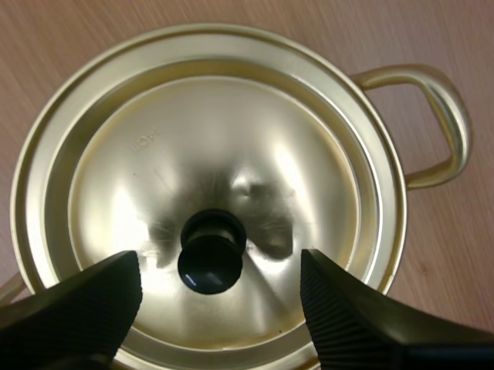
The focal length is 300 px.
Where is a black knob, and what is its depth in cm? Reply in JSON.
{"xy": [213, 238], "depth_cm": 10.6}
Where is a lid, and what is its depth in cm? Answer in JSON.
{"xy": [194, 119], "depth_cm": 12.4}
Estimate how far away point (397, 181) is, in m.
0.13
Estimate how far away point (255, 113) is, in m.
0.12
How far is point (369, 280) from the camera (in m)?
0.14
